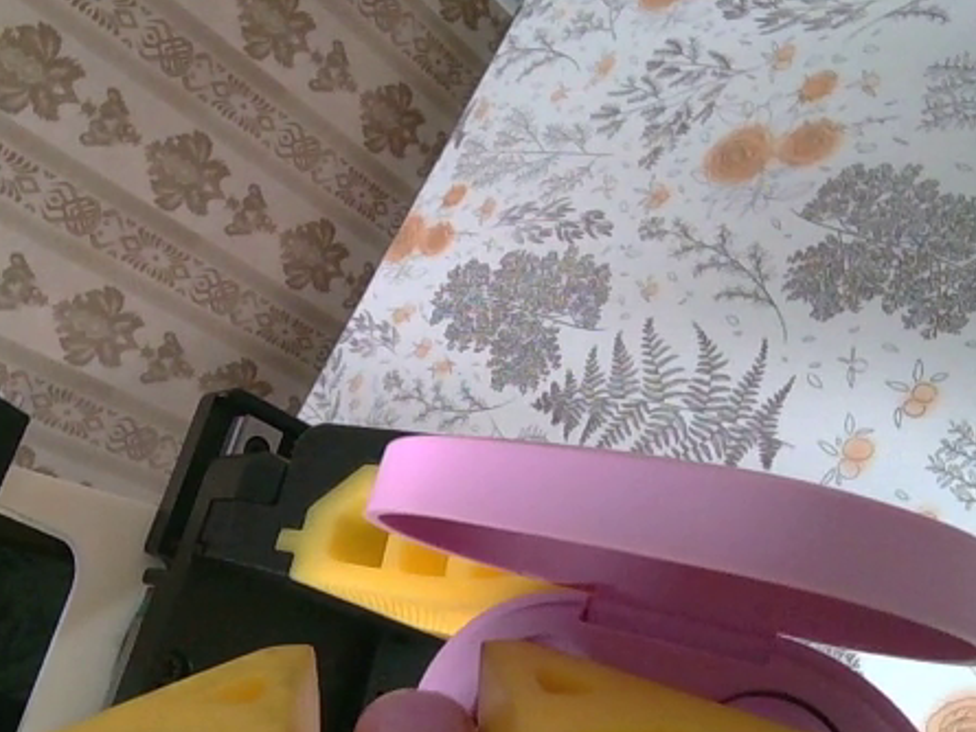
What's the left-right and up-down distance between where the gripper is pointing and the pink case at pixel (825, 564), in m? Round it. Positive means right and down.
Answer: (0.03, -0.03)
